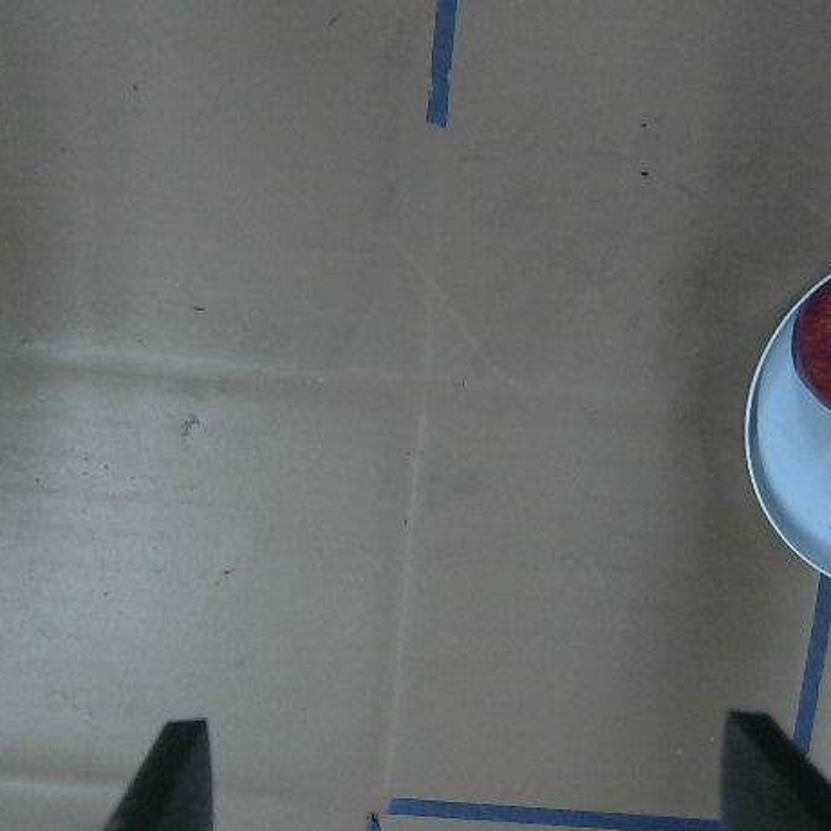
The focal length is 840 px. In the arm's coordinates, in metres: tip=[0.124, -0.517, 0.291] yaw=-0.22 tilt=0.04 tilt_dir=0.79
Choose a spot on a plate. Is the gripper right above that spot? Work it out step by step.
Plate: pixel (774, 434)
Where the gripper would land: (415, 508)
Error right in the picture ≈ 0.187 m
Error up in the picture ≈ 0.036 m
Picture right, in the arm's axes = (cos(yaw), sin(yaw)) = (cos(-0.22), sin(-0.22)) = (0.976, -0.218)
Picture up, in the arm's axes = (-sin(yaw), cos(yaw)) = (0.218, 0.976)
Move = error right × picture right + error up × picture up = 0.187 × (0.976, -0.218) + 0.036 × (0.218, 0.976) = (0.190, -0.006) m
Goal = tip + move = (0.124, -0.517) + (0.190, -0.006) = (0.314, -0.523) m
Length of the move = √(0.190² + (-0.006)²) = 0.190 m
Lined up (within 0.02 m)? 0.190 ≥ 0.02, so no
